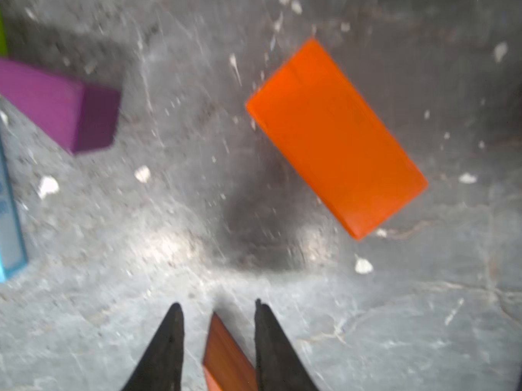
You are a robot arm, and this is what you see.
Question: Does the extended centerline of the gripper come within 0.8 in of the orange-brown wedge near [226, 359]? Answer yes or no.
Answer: no

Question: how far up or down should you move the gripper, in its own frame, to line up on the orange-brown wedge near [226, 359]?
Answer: down by 1.7 in

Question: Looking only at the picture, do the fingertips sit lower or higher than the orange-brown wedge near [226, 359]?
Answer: higher

